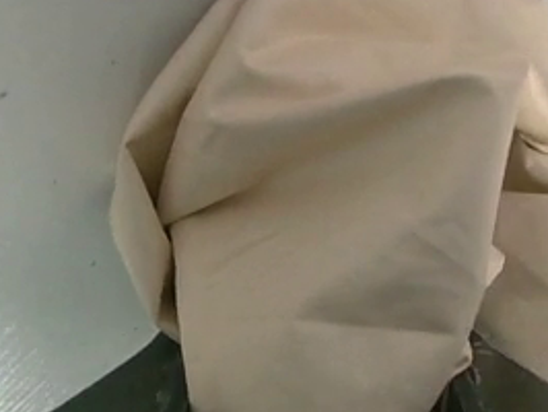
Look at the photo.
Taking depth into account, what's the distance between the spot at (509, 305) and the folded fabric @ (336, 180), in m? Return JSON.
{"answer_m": 0.062}

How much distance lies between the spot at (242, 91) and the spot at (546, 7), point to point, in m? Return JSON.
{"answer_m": 0.084}

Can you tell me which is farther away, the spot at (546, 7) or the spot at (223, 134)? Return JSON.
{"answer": "spot at (546, 7)"}

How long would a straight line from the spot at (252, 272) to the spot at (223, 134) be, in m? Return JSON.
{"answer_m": 0.018}

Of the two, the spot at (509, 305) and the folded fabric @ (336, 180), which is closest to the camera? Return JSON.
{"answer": "folded fabric @ (336, 180)"}

